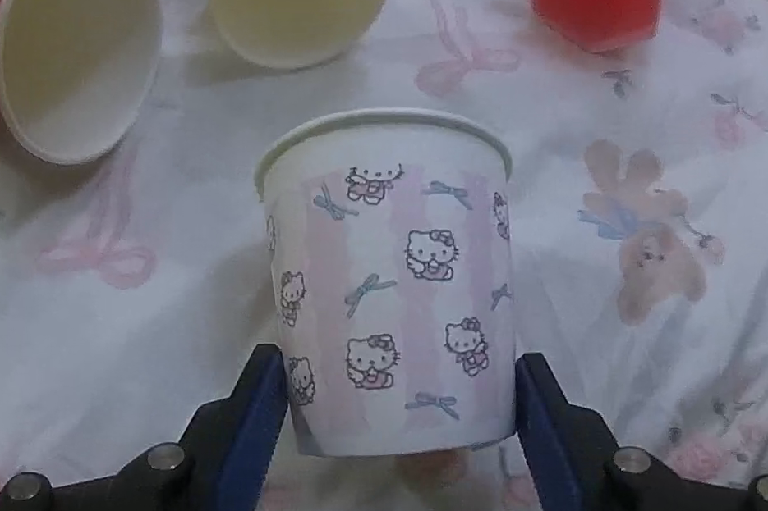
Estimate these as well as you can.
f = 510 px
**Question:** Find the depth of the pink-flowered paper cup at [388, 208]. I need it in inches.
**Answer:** About 4.1 inches

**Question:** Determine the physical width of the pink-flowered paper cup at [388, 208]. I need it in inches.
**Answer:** About 2.2 inches

